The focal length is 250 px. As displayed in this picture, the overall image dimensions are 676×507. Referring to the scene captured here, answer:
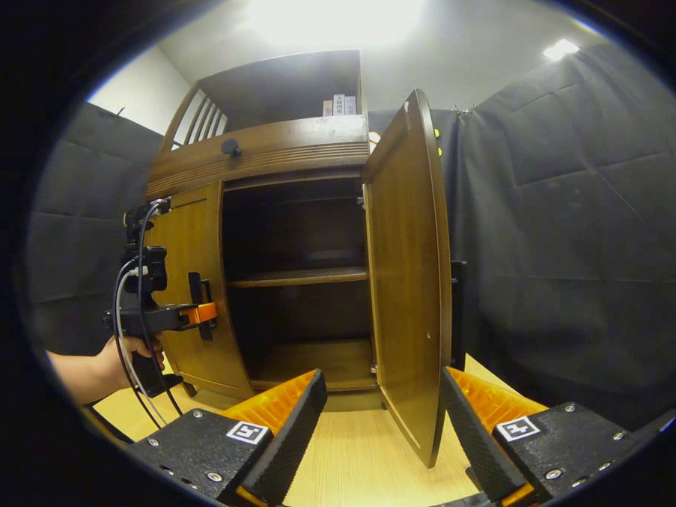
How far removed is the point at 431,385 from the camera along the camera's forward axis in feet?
0.595

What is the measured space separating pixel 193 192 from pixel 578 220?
1053mm

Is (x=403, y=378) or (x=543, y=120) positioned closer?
(x=403, y=378)

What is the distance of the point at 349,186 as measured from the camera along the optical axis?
22.24 inches

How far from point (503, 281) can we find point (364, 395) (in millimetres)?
729

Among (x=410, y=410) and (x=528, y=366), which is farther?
(x=528, y=366)

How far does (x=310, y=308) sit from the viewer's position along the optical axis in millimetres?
789

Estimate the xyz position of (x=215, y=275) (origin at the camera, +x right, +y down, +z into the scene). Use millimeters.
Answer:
(-241, 45, 426)

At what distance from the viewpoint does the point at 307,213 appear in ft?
2.528

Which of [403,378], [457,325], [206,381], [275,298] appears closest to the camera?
[457,325]

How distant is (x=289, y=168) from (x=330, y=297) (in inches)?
19.64

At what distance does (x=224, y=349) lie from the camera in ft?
1.396

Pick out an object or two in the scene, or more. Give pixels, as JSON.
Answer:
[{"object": "smaller light panel", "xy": [559, 49]}, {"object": "bright ceiling lamp", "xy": [340, 13]}, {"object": "floor", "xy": [358, 448]}, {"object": "pale ceiling", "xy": [485, 43]}]

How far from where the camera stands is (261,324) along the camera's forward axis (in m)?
0.787

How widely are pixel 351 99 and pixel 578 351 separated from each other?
4.170ft

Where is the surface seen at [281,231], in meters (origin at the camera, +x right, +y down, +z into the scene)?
(-0.188, -0.081, 0.772)

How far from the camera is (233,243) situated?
76.7 cm

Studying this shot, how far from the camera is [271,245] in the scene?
0.773 metres
